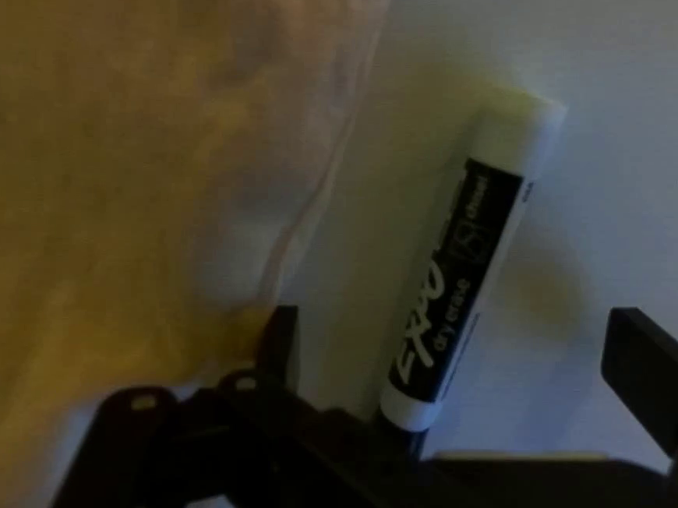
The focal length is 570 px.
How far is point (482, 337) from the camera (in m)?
0.167
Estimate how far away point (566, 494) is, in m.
0.088
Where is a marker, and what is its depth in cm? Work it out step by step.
Position in the image: (514, 127)
Endpoints: (431, 258), (494, 284)
Apparent span = √((494 - 431)² + (284 - 258)²) = 68 px
True span ≈ 1.7 cm
Depth = focal length · true span / apparent span = 570 · 1.7 / 68 = 14.2 cm
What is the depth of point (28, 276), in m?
0.136
